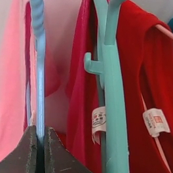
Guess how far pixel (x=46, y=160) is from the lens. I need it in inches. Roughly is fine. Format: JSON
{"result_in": 4}

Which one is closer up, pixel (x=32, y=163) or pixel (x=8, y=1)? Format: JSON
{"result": "pixel (x=32, y=163)"}

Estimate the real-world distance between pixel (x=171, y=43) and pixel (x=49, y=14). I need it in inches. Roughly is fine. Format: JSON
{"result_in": 7}

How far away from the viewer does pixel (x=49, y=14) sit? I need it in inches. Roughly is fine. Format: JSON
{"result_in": 15}

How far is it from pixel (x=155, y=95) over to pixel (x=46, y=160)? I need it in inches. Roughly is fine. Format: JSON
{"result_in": 8}

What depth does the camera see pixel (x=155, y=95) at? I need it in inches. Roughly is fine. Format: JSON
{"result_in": 11}

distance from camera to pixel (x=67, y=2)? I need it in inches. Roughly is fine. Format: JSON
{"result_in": 14}

